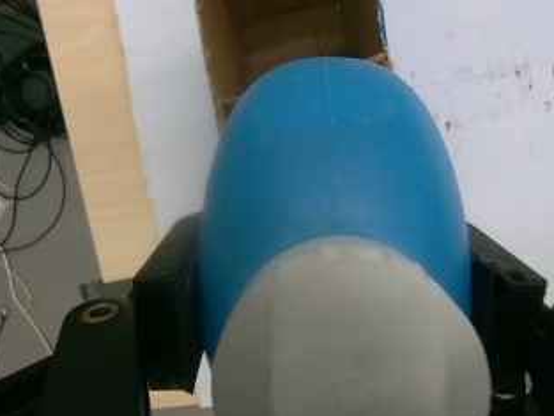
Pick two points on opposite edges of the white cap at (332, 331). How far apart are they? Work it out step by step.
True size ≈ 3.7 cm
Endpoints: (225, 331), (473, 331)
Size in the image = 473 - 225 = 248 px
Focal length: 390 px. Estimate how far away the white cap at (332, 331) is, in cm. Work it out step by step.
Distance = focal length × true size / size in the image = 390 × 3.7 / 248 = 5.8 cm
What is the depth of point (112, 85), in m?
0.409
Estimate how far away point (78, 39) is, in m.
0.405
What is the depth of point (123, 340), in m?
0.063
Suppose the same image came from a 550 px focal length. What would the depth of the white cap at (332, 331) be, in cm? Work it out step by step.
Distance = focal length × true size / size in the image = 550 × 3.7 / 248 = 8.2 cm
